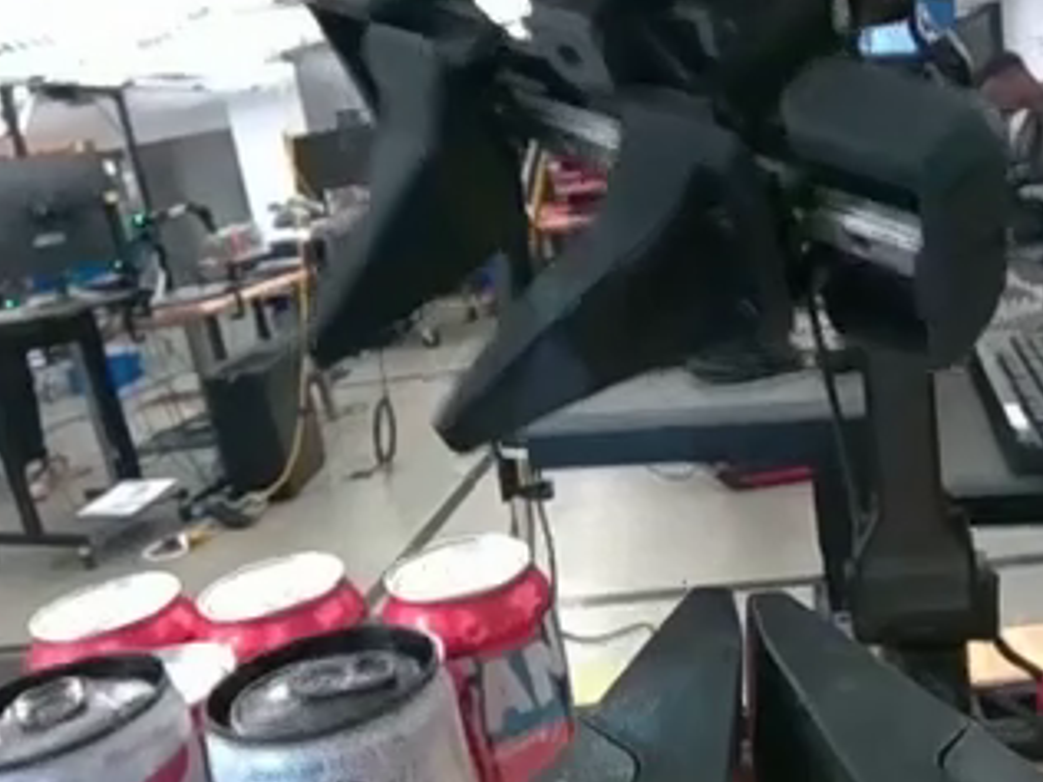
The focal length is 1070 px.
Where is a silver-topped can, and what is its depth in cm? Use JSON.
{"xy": [344, 773], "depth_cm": 22.8}
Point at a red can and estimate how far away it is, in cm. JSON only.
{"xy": [285, 602], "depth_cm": 39.1}
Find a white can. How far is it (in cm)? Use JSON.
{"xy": [64, 757], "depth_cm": 23.4}
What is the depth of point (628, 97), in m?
0.235
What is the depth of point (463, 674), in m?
0.374
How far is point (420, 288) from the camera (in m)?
0.255
